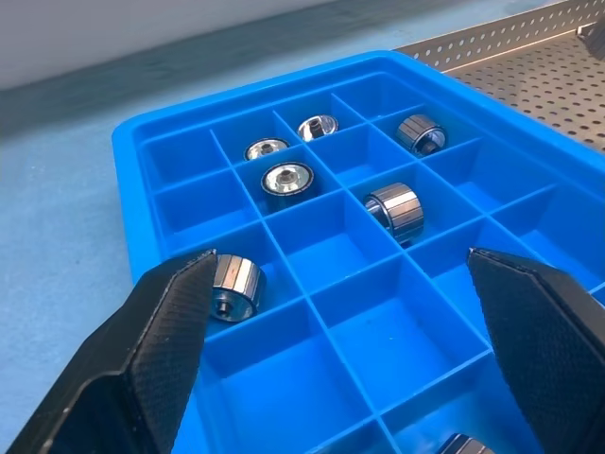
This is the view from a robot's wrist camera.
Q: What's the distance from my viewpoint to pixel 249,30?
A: Roughly 529 millimeters from the viewpoint.
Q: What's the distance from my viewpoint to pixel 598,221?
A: Roughly 183 millimeters from the viewpoint.
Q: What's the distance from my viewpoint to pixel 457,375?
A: Roughly 137 millimeters from the viewpoint.
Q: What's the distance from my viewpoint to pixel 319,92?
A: Roughly 288 millimeters from the viewpoint.
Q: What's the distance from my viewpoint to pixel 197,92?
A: Roughly 412 millimeters from the viewpoint.
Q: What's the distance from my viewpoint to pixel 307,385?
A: Roughly 167 millimeters from the viewpoint.
